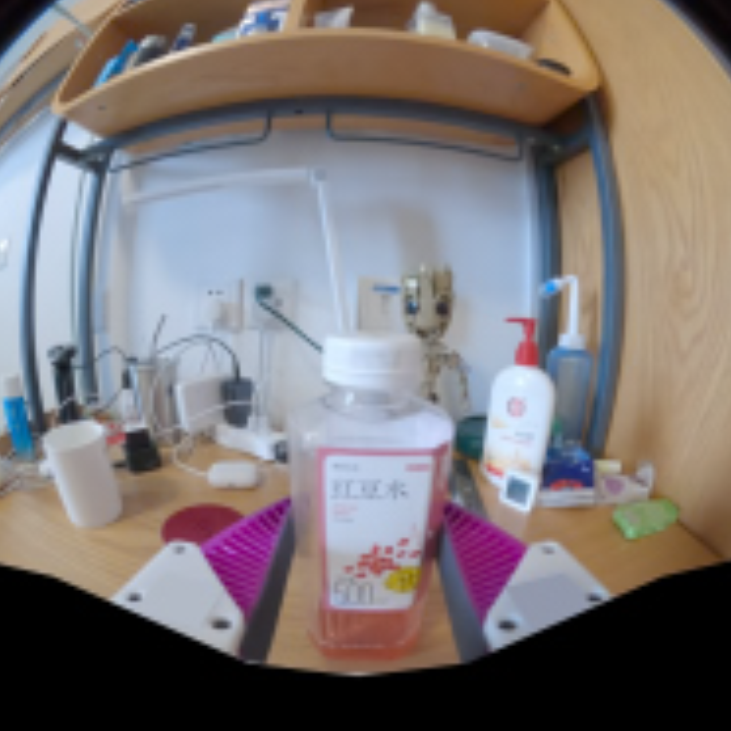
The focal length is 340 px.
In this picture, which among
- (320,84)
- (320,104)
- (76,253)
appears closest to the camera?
(320,84)

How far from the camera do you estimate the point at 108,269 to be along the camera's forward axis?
0.493 metres

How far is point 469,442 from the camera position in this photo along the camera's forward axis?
0.457 metres

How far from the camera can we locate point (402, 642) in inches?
5.50

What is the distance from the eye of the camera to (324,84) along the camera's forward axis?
333 mm

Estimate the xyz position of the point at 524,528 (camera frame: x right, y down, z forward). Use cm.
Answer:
(15.5, 15.8, 28.1)

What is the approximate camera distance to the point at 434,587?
8.52 inches

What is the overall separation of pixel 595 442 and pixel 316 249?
0.507 m

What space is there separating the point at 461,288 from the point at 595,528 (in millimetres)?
419

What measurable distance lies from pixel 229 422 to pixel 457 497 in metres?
0.319

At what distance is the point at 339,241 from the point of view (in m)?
0.523

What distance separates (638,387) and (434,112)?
0.458 metres

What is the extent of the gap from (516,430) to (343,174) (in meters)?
0.460

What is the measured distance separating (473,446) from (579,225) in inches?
15.02

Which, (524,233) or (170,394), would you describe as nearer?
(170,394)

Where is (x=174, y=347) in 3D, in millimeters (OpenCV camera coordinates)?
(-326, -30, 526)

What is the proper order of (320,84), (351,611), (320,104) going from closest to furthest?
(351,611), (320,84), (320,104)

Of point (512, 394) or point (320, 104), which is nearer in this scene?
point (512, 394)

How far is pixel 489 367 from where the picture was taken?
57.3cm

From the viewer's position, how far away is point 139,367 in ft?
1.303

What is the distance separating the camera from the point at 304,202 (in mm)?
508

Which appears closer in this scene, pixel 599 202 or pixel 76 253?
pixel 599 202

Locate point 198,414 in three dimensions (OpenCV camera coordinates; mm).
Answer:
(-229, 68, 430)
